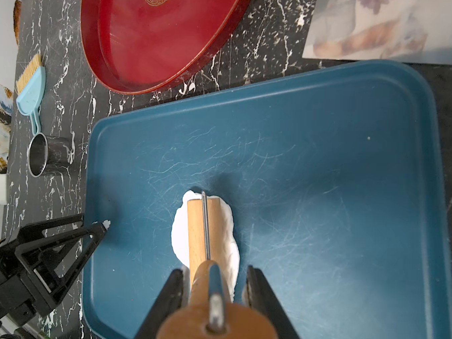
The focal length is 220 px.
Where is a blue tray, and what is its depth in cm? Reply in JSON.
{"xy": [314, 148], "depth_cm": 18.3}
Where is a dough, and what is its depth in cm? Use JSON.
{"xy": [179, 227], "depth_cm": 21.9}
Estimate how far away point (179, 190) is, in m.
0.25
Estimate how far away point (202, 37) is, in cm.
25.6
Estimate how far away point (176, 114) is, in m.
0.27
